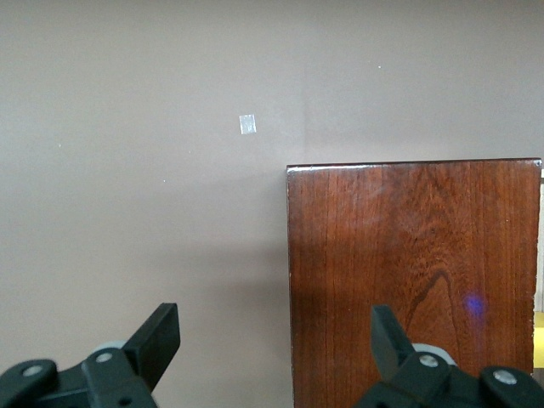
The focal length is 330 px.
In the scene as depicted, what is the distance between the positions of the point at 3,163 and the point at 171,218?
0.296 meters

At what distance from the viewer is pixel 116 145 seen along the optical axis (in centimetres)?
54.1

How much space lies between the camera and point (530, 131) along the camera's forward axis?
0.527 meters

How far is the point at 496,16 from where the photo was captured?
1.684 ft

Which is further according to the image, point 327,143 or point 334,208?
point 327,143

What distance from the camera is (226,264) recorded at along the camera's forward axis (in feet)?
1.825

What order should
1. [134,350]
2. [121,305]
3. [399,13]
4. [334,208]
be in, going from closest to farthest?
[134,350] < [334,208] < [399,13] < [121,305]

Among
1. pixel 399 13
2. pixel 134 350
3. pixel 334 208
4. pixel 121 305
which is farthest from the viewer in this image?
pixel 121 305

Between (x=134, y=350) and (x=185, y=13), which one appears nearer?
(x=134, y=350)

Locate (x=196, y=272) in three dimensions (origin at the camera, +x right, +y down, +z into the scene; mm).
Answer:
(-132, 110, 558)

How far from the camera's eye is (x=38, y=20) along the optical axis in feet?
1.725

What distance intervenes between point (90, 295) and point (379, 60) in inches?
24.51

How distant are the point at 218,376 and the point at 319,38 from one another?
59.4cm

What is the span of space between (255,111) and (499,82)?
15.48 inches

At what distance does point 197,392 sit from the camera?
1.897 feet

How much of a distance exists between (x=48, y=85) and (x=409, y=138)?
59.5 centimetres

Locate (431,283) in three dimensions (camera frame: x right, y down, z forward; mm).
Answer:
(162, 78, 338)

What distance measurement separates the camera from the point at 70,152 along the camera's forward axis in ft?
1.784

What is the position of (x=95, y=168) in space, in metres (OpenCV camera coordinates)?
(-0.298, -0.065, 0.546)

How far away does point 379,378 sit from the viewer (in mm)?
349

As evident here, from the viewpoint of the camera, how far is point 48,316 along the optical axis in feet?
1.873

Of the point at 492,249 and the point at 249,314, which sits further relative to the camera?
the point at 249,314

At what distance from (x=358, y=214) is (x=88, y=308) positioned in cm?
50.0
